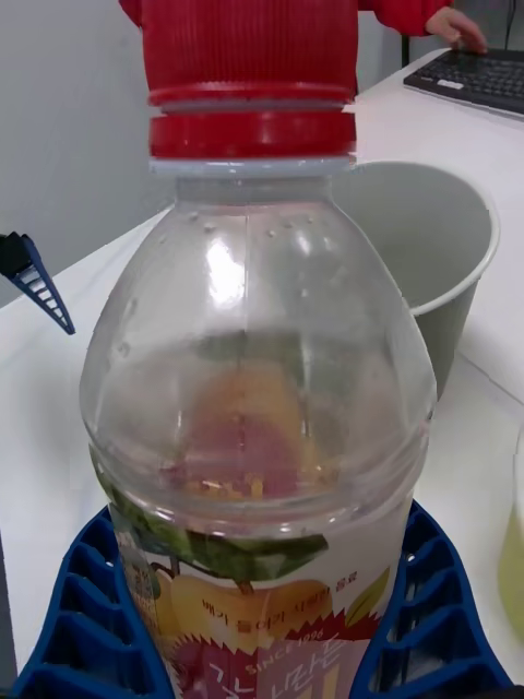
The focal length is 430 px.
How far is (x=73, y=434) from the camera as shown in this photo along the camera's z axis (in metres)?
0.606

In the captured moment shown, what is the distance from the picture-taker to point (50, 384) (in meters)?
0.677

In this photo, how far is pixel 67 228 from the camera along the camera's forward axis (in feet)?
4.750

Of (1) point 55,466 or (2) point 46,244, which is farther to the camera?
(2) point 46,244

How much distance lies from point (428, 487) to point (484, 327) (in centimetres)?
22.4

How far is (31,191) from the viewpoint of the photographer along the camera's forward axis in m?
1.320

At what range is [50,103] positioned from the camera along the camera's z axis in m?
1.219

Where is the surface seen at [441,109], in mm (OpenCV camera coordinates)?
(366, -484, 843)

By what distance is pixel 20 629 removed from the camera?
0.454 meters

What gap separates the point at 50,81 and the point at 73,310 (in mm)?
835

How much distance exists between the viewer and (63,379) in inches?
26.68

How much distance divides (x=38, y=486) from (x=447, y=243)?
572mm

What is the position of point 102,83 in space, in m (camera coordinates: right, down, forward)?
(-0.463, -0.803, 1.263)

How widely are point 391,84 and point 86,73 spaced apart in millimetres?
863

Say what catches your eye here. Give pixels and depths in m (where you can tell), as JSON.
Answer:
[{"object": "keyboard", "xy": [480, 76], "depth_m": 0.846}, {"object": "bottle", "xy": [257, 415]}, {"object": "gray bin", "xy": [437, 251], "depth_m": 0.431}]

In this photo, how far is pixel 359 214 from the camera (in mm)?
452

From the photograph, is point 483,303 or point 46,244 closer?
point 483,303
